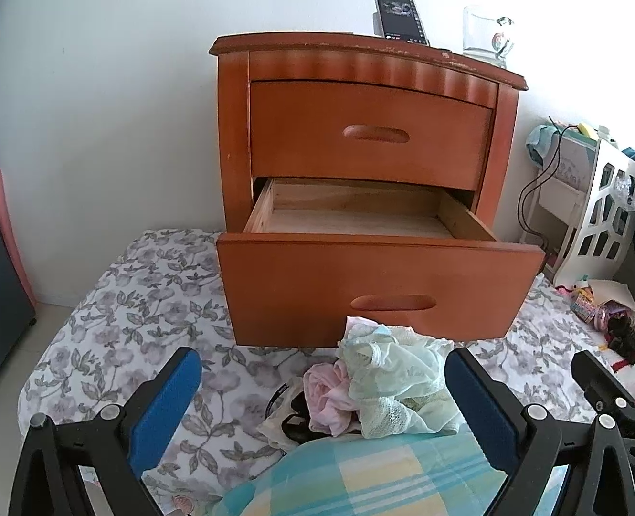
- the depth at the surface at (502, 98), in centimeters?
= 36.3
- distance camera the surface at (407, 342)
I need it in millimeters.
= 287
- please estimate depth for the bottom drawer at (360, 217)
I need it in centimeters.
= 57.9
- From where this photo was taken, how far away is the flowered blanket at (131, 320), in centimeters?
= 53.9
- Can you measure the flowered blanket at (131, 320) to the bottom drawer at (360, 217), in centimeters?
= 53.7
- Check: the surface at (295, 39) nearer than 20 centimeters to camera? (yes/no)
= No
